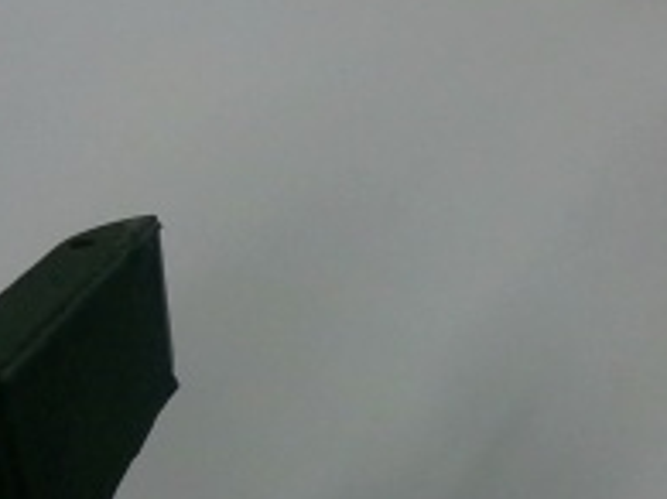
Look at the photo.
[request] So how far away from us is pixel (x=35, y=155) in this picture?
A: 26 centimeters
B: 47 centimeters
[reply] A
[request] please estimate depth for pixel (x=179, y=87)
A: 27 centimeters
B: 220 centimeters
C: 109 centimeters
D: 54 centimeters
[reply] A
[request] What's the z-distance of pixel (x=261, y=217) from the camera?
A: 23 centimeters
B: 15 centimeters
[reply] A
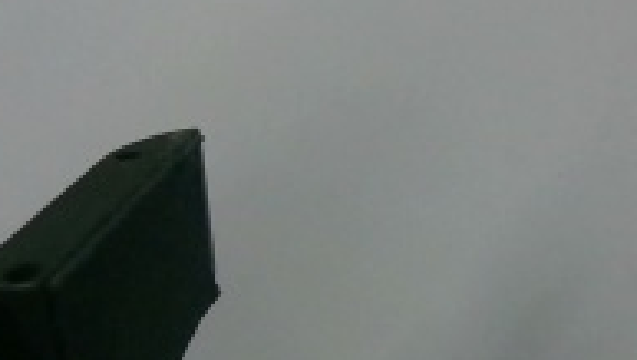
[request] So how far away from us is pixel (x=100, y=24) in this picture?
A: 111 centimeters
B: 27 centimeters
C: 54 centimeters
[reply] B
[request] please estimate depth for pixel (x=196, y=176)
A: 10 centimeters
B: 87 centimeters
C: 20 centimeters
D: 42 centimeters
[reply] A
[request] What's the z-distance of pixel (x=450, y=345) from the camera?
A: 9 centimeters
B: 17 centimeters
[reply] B
